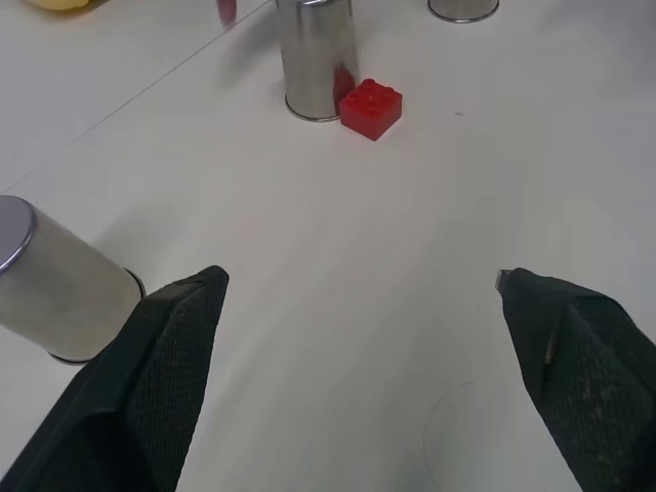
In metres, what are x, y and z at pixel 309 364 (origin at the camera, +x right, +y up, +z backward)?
(-0.010, -0.060, -0.205)

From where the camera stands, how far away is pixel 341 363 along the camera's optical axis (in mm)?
204

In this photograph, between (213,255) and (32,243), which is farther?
(213,255)

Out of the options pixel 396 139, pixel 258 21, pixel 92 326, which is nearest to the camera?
pixel 92 326

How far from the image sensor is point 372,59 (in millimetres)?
316

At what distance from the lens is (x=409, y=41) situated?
1.058ft

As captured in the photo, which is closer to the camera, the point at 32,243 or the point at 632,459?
the point at 632,459

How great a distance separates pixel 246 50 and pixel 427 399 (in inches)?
12.10

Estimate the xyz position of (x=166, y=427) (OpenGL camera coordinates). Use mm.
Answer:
(-27, -30, -66)

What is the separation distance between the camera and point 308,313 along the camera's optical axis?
219mm

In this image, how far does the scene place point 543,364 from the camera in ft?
0.259

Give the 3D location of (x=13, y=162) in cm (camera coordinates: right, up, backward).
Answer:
(-24.4, 6.6, -30.9)

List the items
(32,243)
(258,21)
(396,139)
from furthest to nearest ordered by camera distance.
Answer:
(258,21)
(396,139)
(32,243)

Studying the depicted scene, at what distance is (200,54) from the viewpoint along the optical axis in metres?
0.349

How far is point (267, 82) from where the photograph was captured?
0.319 metres

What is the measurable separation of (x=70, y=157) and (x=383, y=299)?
261 millimetres

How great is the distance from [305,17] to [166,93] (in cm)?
15.2

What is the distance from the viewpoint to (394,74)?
0.305m

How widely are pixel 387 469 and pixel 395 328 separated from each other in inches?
2.57

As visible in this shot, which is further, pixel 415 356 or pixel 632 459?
pixel 415 356

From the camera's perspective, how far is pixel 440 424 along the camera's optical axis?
18.1 cm

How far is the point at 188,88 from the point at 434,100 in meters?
0.196

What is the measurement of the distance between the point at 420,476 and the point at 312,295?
10.1cm
